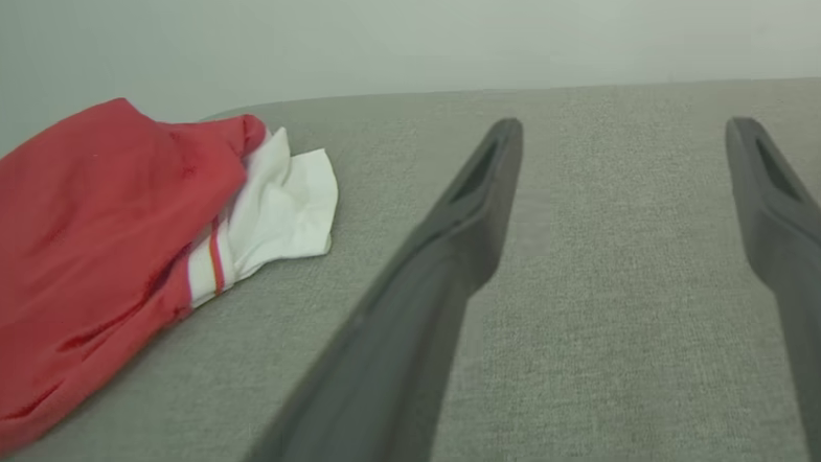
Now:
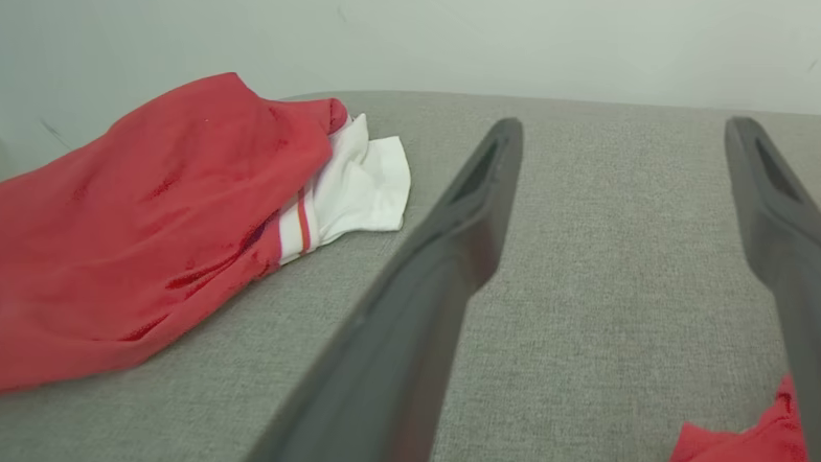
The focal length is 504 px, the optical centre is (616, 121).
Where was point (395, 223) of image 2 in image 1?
[322, 246]
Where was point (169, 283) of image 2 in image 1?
[64, 345]
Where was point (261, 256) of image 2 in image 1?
[169, 301]
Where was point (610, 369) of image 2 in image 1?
[566, 384]
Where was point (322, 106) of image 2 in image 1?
[234, 124]
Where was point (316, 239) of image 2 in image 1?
[231, 275]
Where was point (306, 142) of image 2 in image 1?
[217, 167]
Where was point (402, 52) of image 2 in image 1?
[335, 56]
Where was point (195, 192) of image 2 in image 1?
[87, 238]
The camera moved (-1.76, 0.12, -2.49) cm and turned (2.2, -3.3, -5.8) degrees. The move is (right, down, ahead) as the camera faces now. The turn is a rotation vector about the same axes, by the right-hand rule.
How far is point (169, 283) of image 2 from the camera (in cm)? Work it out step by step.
Match in image 1: (64, 345)
Lens distortion: too large to triangulate
Depth ≈ 23.8 cm
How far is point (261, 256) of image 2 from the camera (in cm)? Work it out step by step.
Match in image 1: (169, 301)
Lens distortion: too large to triangulate
Depth ≈ 26.0 cm
